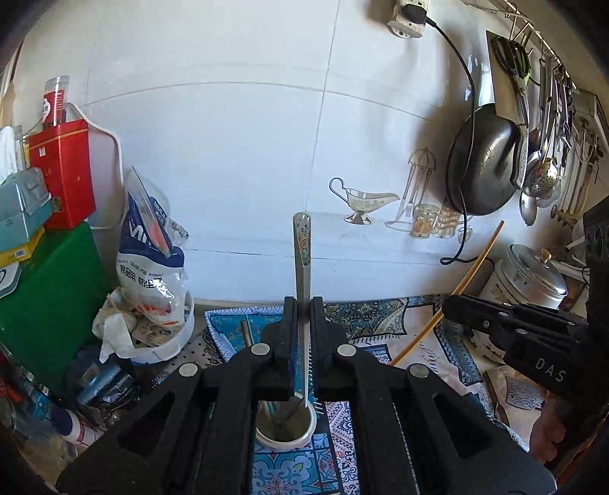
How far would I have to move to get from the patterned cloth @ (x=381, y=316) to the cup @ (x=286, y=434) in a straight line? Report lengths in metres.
About 0.364 metres.

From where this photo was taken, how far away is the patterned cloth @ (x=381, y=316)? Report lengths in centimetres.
Maybe 53.9 centimetres.

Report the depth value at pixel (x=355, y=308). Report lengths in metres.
Around 0.507 metres.

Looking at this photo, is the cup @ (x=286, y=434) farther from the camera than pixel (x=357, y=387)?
yes

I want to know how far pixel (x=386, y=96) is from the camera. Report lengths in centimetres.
30.0 centimetres or so.

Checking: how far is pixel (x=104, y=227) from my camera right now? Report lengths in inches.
That's 13.6 inches.

